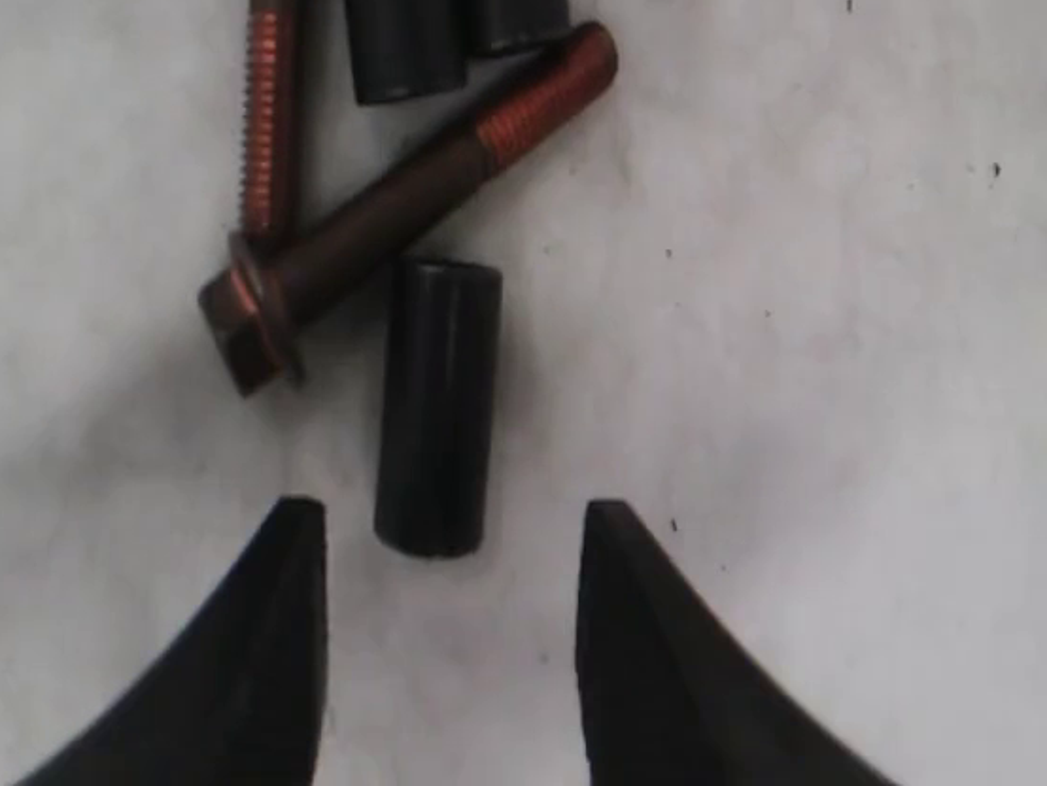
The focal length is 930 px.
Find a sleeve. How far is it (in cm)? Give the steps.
Position in the image: (439, 399)
Edges: (427, 558), (448, 260)
Apparent size = sqrt((448 - 427)^2 + (558 - 260)^2) = 299 px
Real size ≈ 4.1 cm
Depth = focal length * real size / apparent size = 930 * 4.1 / 299 = 12.8 cm
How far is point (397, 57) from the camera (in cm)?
11.5
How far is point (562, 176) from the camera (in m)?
0.137
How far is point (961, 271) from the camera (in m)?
0.155
